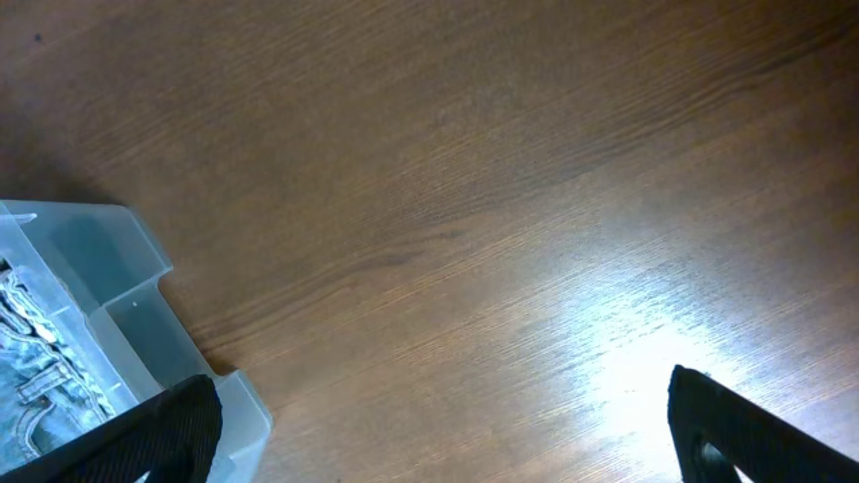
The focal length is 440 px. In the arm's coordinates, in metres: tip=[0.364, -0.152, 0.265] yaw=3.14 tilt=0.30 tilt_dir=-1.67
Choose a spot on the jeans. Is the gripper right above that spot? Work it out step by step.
Jeans: at (51, 400)
Where the gripper would land: (418, 238)
Offset right in the picture: about -0.238 m
Offset up in the picture: about -0.094 m
Picture right, in the arm's axes = (cos(yaw), sin(yaw)) = (cos(3.14), sin(3.14)) = (-1.000, 0.002)
Picture up, in the arm's axes = (-sin(yaw), cos(yaw)) = (-0.002, -1.000)
Move = offset right * picture right + offset up * picture up = -0.238 * (-1.000, 0.002) + (-0.094) * (-0.002, -1.000) = (0.238, 0.094) m
Target = tip + move = (0.364, -0.152) + (0.238, 0.094) = (0.602, -0.058) m
Length of the move = sqrt(0.238^2 + 0.094^2) = 0.256 m
Lined up (within 0.02 m)? 0.256 >= 0.02, so no
